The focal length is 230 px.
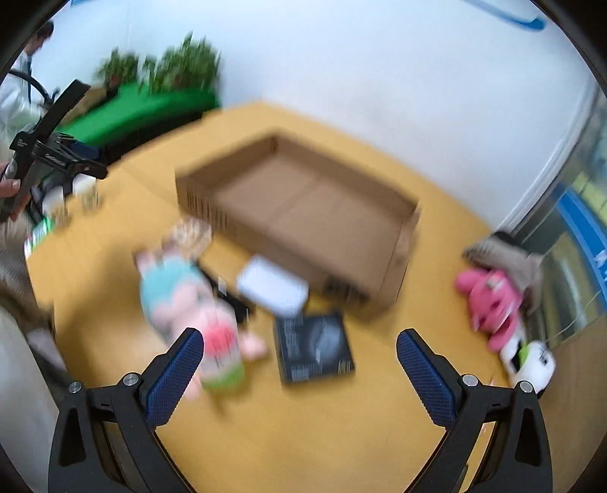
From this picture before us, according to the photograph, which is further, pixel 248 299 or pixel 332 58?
pixel 332 58

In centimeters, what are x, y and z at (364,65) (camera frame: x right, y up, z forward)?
(24.7, 77.9, 68.3)

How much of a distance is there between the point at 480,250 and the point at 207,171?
0.727 m

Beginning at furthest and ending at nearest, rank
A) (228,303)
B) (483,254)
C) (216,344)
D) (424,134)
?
1. (424,134)
2. (483,254)
3. (228,303)
4. (216,344)

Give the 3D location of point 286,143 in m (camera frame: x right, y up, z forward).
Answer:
(-0.049, 0.326, 0.611)

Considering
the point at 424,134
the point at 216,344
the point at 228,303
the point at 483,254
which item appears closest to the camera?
the point at 216,344

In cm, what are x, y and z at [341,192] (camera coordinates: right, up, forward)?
(10.3, 17.6, 61.0)

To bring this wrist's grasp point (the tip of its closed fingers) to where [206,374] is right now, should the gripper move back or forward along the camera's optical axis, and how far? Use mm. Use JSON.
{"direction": "forward", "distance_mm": 115}

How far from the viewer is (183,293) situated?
0.253 metres

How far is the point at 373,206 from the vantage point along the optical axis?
0.595 meters

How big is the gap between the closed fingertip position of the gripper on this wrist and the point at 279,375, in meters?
0.240

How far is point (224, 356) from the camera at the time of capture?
251 mm

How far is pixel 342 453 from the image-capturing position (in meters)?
0.259

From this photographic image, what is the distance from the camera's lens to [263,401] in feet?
0.952

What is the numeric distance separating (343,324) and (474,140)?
80.6cm

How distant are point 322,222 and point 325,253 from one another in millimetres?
88

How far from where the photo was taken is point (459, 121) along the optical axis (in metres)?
0.593

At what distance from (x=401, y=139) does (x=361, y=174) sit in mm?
421

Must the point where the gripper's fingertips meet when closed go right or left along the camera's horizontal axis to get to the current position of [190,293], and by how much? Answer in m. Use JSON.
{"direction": "left", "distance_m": 0.138}

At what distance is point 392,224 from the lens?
1.932 feet

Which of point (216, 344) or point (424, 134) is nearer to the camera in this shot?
point (216, 344)

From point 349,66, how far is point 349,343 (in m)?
1.012

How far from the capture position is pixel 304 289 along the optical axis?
39.7 cm

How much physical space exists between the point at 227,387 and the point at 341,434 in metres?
0.188

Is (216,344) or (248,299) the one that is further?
(248,299)

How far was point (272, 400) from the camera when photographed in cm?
29.4

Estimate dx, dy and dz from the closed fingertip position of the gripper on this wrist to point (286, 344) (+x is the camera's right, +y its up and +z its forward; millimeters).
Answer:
(-25, -91, 195)
